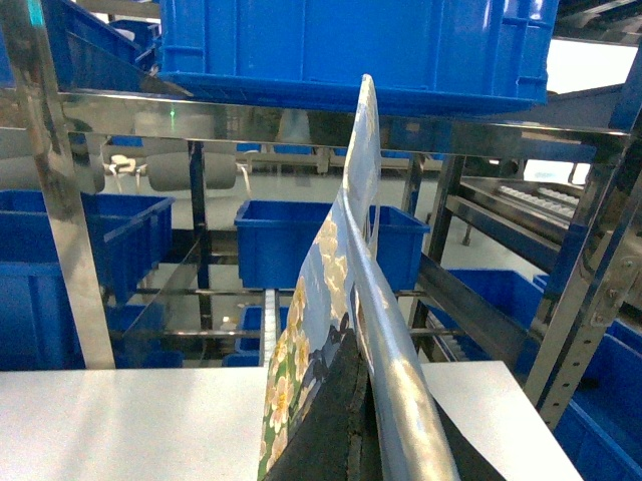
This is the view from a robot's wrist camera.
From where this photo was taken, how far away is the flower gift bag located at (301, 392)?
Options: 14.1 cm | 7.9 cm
14.1 cm
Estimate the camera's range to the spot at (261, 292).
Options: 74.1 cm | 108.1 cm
108.1 cm
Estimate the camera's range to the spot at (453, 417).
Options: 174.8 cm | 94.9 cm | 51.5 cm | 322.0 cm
51.5 cm
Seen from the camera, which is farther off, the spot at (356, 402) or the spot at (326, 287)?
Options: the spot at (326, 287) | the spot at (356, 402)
the spot at (326, 287)
